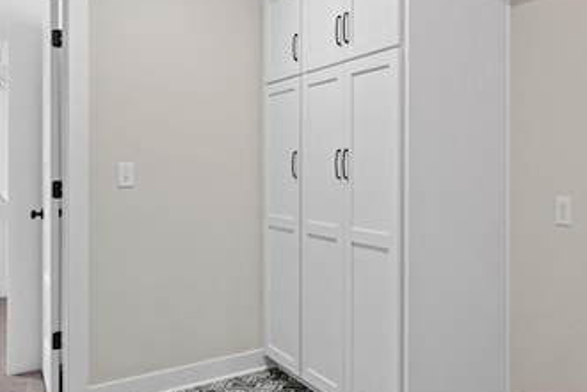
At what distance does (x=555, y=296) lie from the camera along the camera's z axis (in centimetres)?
222

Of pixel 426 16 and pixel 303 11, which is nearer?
pixel 426 16

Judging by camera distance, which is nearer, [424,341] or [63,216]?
[424,341]

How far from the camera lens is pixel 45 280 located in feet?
10.9

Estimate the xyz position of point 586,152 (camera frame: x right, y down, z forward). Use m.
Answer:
(1.19, -0.18, 2.07)

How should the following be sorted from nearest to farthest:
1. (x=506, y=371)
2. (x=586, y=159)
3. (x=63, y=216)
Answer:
(x=586, y=159) < (x=506, y=371) < (x=63, y=216)

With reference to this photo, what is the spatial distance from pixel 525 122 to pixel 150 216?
199cm

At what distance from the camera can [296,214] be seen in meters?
2.98

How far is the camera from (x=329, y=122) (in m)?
2.63

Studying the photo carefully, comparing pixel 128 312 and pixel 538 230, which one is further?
pixel 128 312

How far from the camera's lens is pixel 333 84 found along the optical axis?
259cm

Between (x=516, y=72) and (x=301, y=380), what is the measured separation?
74.7 inches

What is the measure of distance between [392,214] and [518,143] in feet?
2.30

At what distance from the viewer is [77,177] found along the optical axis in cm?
294

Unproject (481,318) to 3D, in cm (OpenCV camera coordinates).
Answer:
(83, 54, 237)

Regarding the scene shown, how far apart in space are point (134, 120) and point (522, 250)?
2.06m

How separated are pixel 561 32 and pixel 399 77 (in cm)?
73

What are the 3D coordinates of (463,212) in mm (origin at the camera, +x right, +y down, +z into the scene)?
(730, 73, 2282)

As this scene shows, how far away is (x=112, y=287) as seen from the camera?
10.0 feet

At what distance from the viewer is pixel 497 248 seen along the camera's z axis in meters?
2.40

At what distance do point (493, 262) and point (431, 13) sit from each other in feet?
3.69

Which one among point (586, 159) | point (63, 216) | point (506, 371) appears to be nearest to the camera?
point (586, 159)

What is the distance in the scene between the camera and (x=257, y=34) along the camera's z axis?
3.34m
